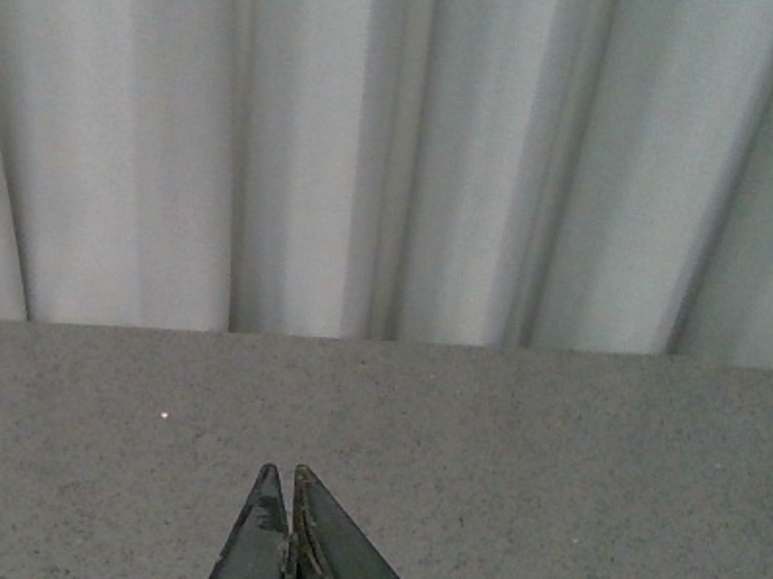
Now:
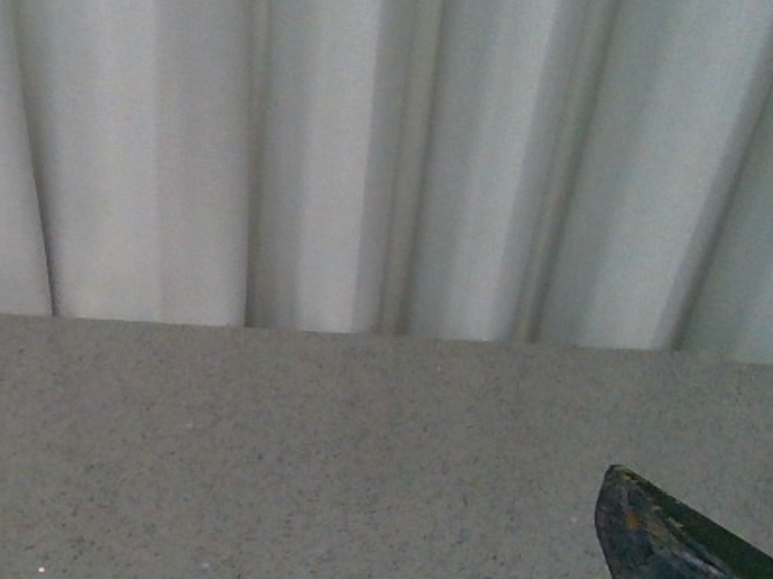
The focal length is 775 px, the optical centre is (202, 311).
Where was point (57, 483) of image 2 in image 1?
[29, 505]
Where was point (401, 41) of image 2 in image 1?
[394, 32]
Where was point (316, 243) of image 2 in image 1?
[303, 244]
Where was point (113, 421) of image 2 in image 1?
[89, 436]
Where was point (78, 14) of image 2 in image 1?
[49, 2]
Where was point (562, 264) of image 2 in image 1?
[558, 265]
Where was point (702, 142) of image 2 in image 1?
[706, 139]
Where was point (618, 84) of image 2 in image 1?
[620, 78]
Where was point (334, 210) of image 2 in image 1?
[322, 210]
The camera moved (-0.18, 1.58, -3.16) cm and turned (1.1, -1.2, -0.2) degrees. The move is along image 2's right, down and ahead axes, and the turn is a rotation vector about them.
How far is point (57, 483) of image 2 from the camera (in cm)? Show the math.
In image 1: (29, 505)
Lens distortion: small
With the camera's turn undone = (29, 505) rotated by (-1.1, 1.2, 0.2) degrees = (44, 519)
Disparity in y = 519 - 483 = 36 px
Pixels from centre = 519 - 311 = 208 px
Depth = (focal length · move down - pixels from centre · move ahead) / disparity = (775 · 1.58 - 208 · (-3.16)) / 36 = (1224.5 - (-657.28)) / 36 = 1881.78 / 36 = 52.3 cm
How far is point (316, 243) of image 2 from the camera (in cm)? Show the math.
In image 1: (303, 244)
Lens distortion: small
With the camera's turn undone = (303, 244) rotated by (-1.1, 1.2, 0.2) degrees = (320, 259)
Disparity in y = 259 - 243 = 16 px
Pixels from centre = 259 - 311 = -52 px
Depth = (focal length · move down - pixels from centre · move ahead) / disparity = (775 · 1.58 - (-52) · (-3.16)) / 16 = (1224.5 - 164.32) / 16 = 1060.18 / 16 = 66.3 cm
